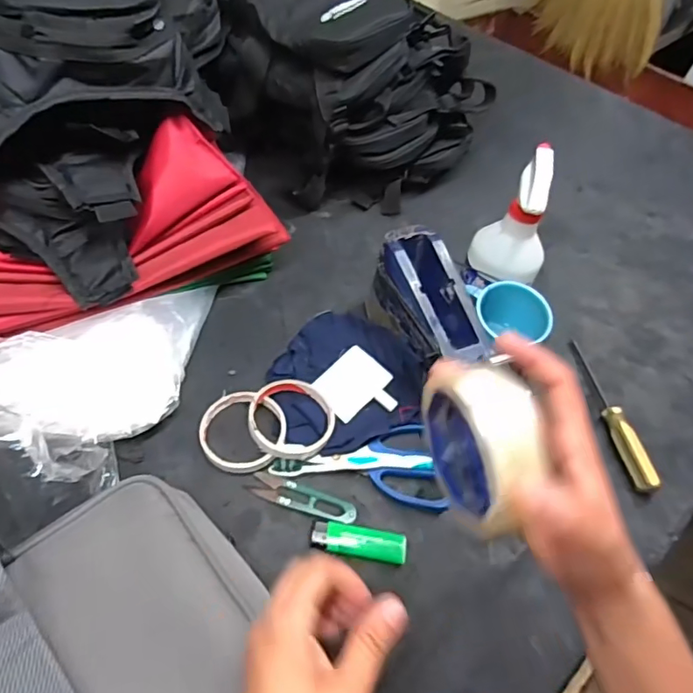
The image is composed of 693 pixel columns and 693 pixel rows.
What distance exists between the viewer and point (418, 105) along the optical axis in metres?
0.68

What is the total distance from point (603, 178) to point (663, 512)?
54.1 cm

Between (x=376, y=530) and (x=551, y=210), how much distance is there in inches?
20.65

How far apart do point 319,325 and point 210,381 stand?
138 mm

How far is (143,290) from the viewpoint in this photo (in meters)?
0.52

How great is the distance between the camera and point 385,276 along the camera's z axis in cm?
54.1

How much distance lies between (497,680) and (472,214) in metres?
0.59

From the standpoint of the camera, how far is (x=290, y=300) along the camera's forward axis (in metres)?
0.62

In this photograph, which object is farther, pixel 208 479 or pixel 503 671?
pixel 208 479

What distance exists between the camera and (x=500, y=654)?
17.03 inches

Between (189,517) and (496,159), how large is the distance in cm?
71.9

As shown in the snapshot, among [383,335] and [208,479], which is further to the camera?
[383,335]

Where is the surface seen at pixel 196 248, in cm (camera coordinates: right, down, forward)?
(-15.9, -10.4, 54.2)

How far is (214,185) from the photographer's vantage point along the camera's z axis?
1.795 ft

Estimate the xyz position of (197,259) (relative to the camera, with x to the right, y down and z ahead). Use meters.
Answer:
(-0.157, -0.092, 0.539)

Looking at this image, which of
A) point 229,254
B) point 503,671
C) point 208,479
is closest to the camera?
point 503,671

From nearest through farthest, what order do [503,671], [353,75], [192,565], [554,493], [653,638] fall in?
[554,493], [653,638], [192,565], [503,671], [353,75]

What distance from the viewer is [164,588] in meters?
0.37

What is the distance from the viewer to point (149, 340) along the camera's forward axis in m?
0.51

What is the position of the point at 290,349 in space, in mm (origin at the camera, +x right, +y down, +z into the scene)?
(-63, 3, 574)

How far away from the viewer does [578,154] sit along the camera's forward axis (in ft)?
2.82

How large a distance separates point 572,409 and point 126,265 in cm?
43.3
